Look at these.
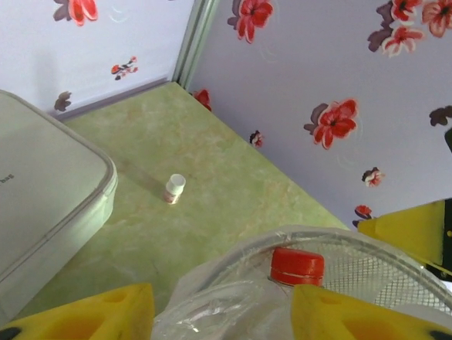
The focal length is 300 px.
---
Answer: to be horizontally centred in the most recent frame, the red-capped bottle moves left.
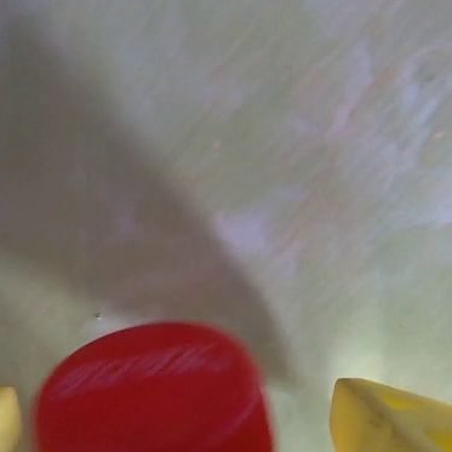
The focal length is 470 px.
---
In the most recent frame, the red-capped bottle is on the left.
